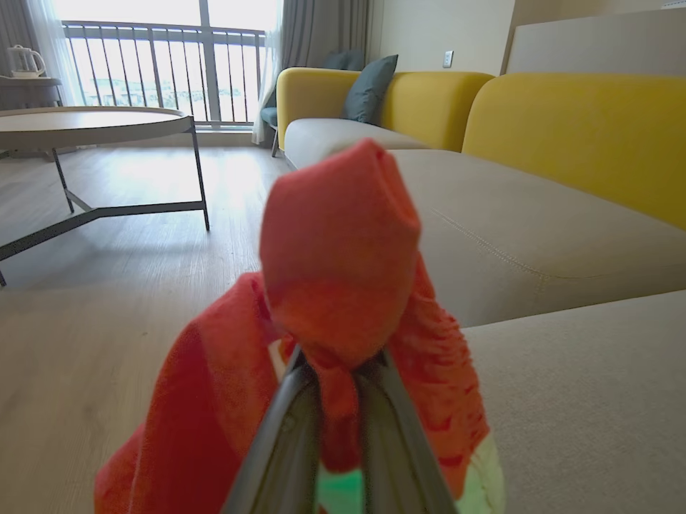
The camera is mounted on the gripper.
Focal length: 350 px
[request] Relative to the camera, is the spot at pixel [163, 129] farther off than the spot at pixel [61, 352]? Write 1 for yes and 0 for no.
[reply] 1
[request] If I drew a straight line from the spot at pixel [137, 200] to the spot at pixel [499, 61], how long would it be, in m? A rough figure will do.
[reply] 1.94
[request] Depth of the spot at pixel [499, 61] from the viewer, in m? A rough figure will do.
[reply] 1.73
